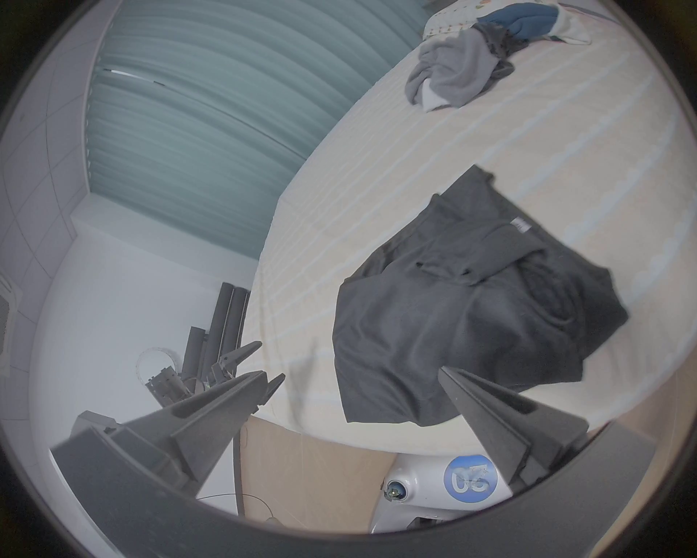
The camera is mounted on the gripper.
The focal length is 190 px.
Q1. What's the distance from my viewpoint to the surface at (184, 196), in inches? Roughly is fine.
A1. 58

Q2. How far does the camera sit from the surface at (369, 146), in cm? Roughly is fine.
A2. 46

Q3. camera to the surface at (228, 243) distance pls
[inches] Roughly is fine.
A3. 84

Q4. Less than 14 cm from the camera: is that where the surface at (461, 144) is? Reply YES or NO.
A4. NO

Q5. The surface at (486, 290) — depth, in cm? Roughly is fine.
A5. 15

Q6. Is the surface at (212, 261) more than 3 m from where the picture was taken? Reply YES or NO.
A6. NO

